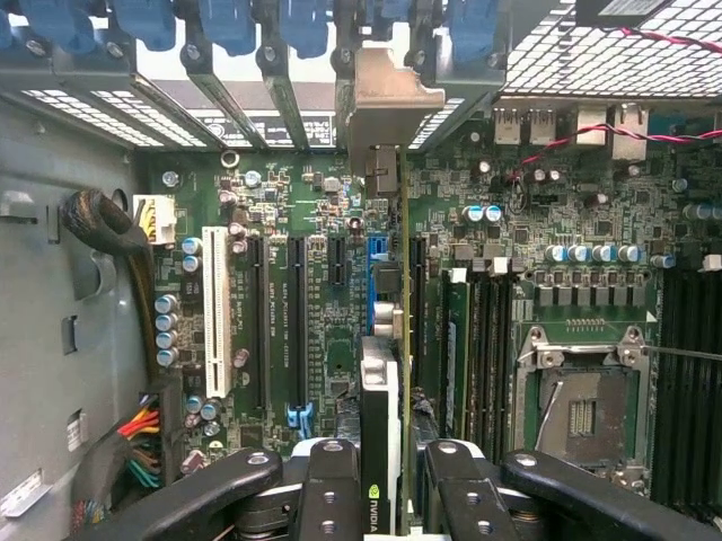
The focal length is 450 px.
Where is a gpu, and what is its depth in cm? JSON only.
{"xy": [381, 406], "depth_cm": 12.4}
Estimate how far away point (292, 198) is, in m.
0.230
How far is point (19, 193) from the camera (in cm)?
14.4
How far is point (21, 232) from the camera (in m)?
0.146
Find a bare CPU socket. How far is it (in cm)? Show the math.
Location: (581, 411)
Endpoints: (545, 416), (636, 418)
Size in the image = √((636 - 545)² + (418 - 416)²) = 91 px
True size ≈ 5.3 cm
Depth = focal length × true size / size in the image = 450 × 5.3 / 91 = 26.2 cm
